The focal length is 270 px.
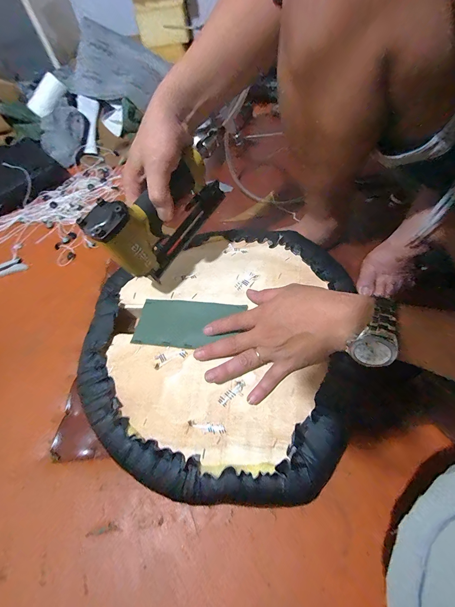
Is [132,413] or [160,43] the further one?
[160,43]

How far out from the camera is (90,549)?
13.21 inches

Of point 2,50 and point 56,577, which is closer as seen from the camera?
point 56,577

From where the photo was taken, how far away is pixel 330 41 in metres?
0.231

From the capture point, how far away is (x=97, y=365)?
1.221ft

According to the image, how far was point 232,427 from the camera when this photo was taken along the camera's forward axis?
32.4 centimetres

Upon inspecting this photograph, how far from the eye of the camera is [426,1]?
8.00 inches

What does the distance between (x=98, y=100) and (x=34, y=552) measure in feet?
3.547

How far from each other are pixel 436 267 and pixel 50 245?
2.654ft

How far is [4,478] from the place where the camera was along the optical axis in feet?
1.315

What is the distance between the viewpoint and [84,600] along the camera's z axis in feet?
1.022

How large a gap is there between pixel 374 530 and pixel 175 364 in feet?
1.063

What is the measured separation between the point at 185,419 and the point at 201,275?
0.208 metres

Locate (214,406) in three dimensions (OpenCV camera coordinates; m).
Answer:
(-0.016, 0.128, 0.334)

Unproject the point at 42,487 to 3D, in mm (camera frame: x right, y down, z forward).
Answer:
(-263, 262, 381)

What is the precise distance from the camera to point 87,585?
31.9 cm

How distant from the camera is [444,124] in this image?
297mm

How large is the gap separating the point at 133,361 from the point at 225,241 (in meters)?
0.254

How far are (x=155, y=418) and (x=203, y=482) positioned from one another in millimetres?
93

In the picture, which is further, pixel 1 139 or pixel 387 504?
pixel 1 139

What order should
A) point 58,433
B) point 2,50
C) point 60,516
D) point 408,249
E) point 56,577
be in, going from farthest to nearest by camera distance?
1. point 2,50
2. point 408,249
3. point 58,433
4. point 60,516
5. point 56,577

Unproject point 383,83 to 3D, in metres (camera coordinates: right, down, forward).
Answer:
(0.152, -0.214, 0.260)

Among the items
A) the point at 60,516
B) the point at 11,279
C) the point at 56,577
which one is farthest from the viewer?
the point at 11,279
